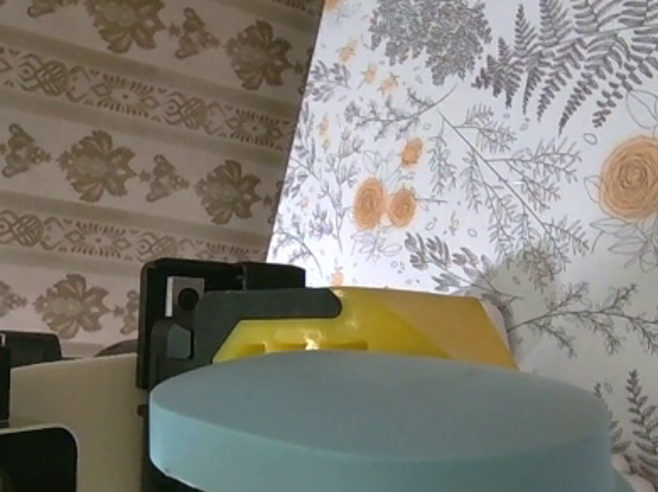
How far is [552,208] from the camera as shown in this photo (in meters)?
0.36

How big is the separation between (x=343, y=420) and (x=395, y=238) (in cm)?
40.7

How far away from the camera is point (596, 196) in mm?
343

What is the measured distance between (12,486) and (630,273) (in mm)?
291

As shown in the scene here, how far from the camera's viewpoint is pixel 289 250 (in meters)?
0.60

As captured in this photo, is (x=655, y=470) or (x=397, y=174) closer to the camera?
(x=655, y=470)

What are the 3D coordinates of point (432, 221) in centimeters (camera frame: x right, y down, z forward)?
(6.8, -1.6, 44.4)

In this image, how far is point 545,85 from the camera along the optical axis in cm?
38.2

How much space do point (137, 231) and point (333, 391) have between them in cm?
60.5

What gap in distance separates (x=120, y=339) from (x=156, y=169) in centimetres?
17.9

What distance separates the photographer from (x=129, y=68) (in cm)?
61.5

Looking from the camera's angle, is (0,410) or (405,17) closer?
(0,410)

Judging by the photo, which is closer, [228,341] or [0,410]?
[0,410]

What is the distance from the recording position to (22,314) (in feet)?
2.01

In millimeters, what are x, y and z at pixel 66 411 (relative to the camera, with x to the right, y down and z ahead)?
(-56, 36, 136)

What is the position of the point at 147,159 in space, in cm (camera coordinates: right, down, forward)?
(-17.9, -8.5, 64.3)

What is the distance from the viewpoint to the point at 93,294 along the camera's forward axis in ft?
2.11

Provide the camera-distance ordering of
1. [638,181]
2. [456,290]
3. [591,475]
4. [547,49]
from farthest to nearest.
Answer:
[456,290]
[547,49]
[638,181]
[591,475]

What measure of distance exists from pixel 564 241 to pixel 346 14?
31.4 cm

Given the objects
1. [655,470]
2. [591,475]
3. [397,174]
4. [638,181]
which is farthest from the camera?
[397,174]

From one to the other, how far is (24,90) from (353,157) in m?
0.30

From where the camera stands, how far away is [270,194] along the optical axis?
71.7cm

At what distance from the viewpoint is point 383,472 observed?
0.202ft
